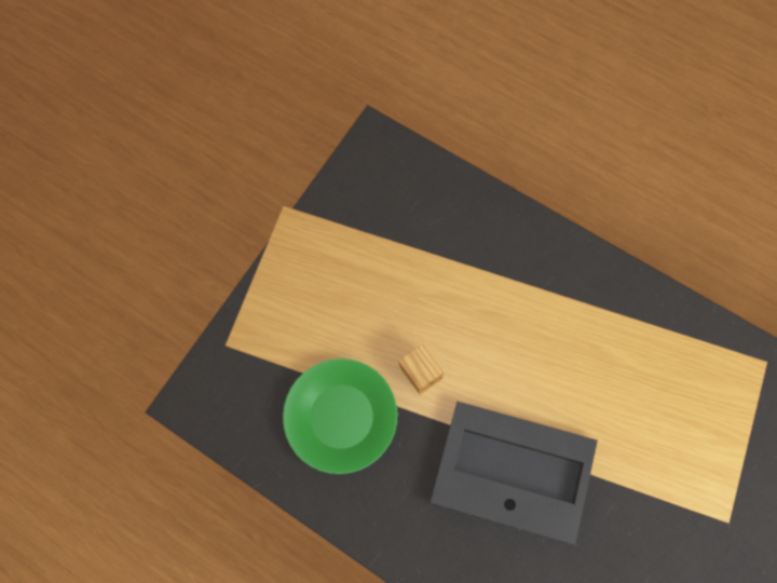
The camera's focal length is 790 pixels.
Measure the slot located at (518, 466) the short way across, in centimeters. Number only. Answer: 5
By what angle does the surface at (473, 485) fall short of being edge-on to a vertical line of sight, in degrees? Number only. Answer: 90
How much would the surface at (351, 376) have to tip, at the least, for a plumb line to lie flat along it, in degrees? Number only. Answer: 62
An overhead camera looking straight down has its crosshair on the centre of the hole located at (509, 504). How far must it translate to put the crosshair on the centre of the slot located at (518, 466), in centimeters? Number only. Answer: 5
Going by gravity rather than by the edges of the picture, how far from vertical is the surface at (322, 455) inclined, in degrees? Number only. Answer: 62
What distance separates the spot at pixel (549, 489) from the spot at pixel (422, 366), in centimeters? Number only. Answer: 22
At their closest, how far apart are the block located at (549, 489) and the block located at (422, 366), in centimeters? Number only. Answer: 4
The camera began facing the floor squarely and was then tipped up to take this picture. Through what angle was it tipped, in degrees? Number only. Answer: 16
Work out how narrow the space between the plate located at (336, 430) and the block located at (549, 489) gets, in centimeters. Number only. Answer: 7
